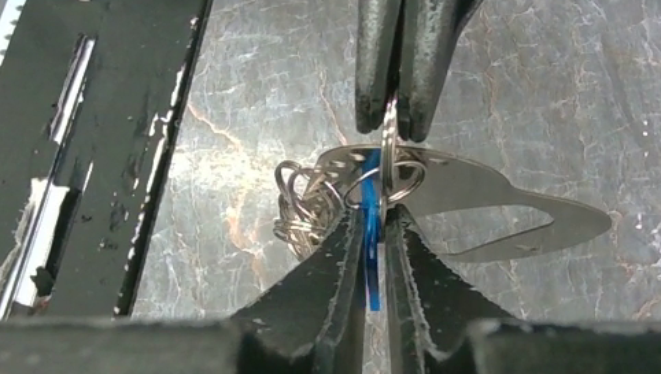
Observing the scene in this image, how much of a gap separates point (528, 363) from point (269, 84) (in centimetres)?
35.9

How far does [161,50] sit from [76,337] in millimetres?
378

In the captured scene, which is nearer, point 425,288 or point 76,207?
point 425,288

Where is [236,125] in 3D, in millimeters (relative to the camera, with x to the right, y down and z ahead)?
(-58, -39, 374)

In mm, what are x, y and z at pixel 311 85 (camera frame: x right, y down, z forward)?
(-11, -65, 378)

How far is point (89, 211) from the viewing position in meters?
0.364

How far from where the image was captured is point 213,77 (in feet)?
1.256

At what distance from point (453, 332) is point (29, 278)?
0.337 meters

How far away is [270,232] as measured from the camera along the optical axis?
35.6 centimetres

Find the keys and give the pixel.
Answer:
(369,245)

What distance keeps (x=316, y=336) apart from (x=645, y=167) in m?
0.343

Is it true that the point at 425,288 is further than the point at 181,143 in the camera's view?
No

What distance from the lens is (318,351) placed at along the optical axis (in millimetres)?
63

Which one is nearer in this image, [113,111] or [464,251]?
[464,251]

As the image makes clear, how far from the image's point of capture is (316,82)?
14.90 inches

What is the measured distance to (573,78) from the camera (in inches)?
14.56

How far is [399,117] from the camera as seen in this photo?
0.330 feet

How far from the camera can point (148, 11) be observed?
395mm
